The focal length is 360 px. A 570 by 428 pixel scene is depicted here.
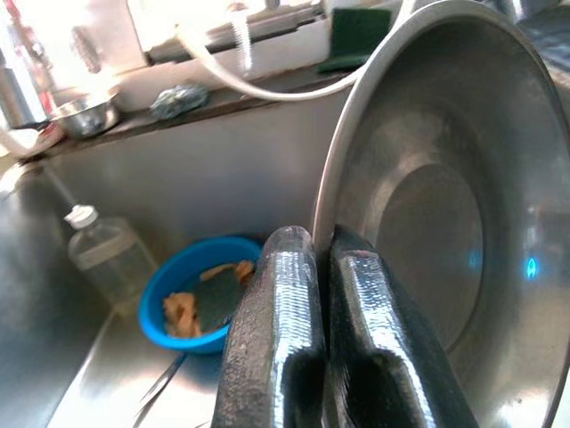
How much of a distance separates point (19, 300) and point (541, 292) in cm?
45.1

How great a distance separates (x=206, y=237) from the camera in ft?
1.59

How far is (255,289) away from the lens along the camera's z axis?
6.8 centimetres

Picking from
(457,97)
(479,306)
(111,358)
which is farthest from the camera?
(111,358)

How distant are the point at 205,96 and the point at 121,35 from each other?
0.392ft

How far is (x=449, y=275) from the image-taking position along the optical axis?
0.17 metres

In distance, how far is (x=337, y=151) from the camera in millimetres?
84

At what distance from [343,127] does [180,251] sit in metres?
0.43

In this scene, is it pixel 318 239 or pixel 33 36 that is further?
pixel 33 36

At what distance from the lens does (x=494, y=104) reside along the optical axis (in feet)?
0.54

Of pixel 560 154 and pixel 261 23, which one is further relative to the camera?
pixel 261 23

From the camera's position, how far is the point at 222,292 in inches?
17.38

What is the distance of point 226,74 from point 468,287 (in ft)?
0.92

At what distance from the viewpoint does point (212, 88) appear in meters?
0.39

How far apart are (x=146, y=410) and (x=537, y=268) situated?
1.239 feet

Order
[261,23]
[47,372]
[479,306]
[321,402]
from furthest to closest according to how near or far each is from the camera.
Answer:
[47,372] → [261,23] → [479,306] → [321,402]

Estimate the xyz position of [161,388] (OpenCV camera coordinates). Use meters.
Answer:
(-0.137, 0.193, 0.380)

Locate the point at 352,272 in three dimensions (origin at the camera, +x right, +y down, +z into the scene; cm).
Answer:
(1.3, 1.2, 7.0)

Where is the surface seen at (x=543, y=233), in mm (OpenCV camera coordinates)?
(132, 11, 179)

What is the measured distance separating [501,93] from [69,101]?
45.7cm

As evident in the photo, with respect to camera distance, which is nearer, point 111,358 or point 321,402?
point 321,402

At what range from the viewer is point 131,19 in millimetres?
375

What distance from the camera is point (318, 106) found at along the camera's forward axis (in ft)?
1.21
